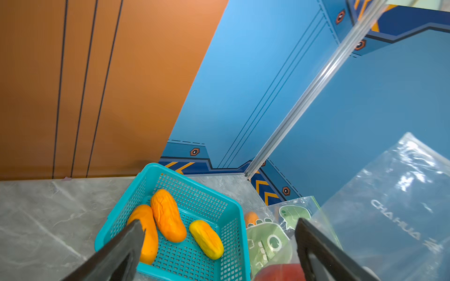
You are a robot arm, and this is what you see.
need to line the fingers up with the teal basket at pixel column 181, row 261, which way, left or right?

left

From this vantage point, how far off is the teal basket, in m? Digits only.

0.430

